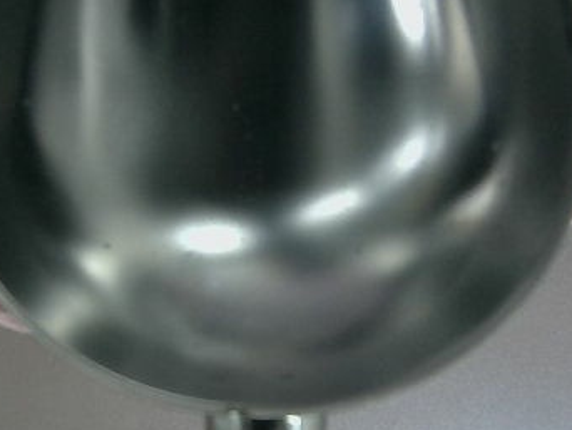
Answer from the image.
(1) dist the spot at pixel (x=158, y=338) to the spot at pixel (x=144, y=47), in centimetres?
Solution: 5.2
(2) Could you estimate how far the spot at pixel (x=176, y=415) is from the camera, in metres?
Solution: 0.271
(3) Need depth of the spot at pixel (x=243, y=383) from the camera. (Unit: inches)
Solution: 4.5
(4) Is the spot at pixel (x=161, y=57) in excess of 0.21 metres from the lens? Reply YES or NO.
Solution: NO
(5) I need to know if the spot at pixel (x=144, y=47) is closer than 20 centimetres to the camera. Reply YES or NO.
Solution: YES
